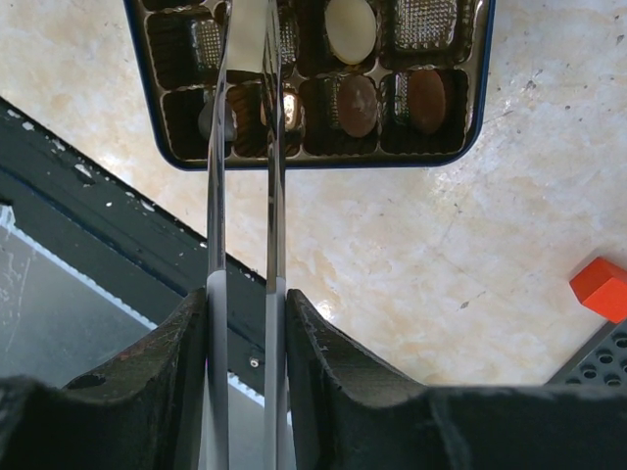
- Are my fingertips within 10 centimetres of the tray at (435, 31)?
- No.
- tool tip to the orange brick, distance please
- Approx. 24 centimetres.
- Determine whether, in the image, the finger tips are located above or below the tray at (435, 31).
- Below.
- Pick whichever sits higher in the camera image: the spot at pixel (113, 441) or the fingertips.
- The fingertips.
